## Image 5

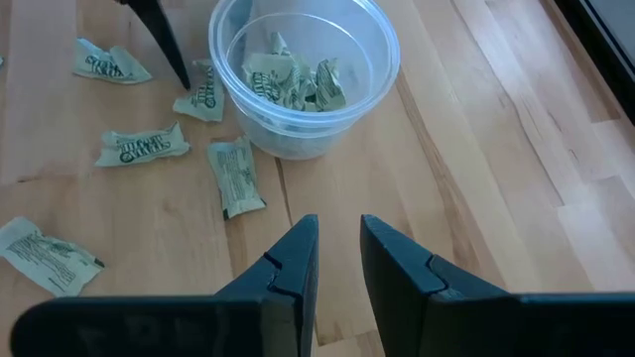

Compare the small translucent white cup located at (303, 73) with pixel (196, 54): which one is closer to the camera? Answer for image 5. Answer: small translucent white cup located at (303, 73)
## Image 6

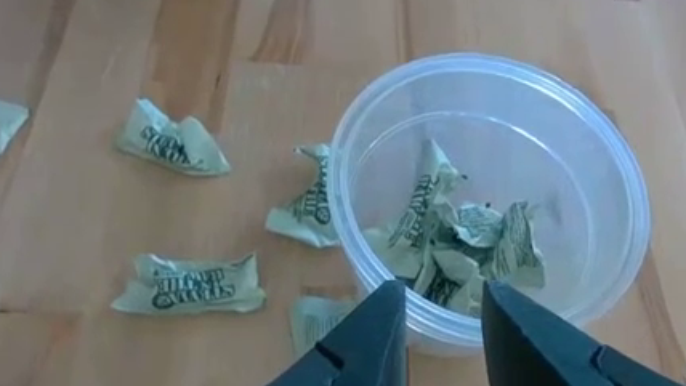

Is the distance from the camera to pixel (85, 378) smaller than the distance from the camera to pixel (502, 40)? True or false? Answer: True.
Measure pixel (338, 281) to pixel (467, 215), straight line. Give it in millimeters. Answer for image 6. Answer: 66
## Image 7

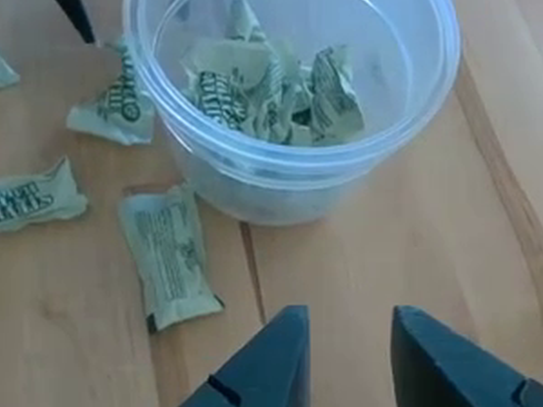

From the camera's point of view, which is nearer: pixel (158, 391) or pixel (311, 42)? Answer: pixel (158, 391)
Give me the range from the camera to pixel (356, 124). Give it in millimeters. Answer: 227
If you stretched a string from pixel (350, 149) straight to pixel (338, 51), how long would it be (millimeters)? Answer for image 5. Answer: 73
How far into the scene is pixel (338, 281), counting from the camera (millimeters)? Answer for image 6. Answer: 234
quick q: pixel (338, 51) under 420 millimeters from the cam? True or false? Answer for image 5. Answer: True.
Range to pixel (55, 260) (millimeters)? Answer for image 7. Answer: 233
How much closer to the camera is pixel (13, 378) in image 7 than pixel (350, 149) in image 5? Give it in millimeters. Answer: 42
